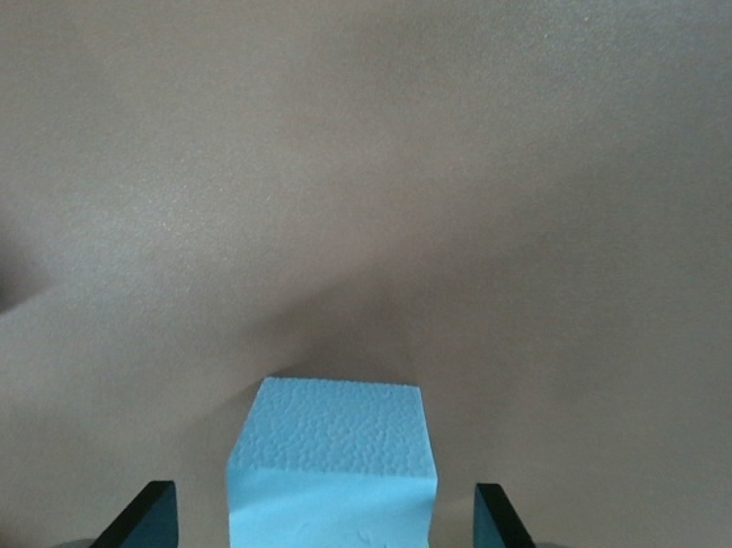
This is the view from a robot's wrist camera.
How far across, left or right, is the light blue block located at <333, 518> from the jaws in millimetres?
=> Best guess: 4 mm to the right.
